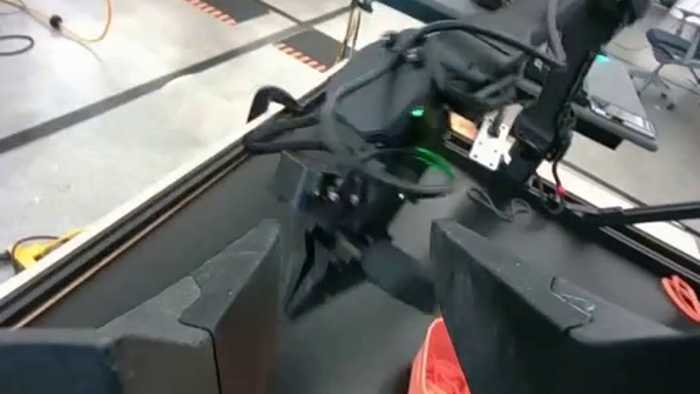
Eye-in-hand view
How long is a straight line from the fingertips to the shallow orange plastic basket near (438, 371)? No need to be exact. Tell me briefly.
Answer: Around 39 cm to the shallow orange plastic basket.
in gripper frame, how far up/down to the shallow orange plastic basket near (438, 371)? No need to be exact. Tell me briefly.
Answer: It's 29 cm down in the gripper's frame.
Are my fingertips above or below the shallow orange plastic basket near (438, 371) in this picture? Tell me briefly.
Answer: The fingertips appear above the shallow orange plastic basket near (438, 371) in the picture.
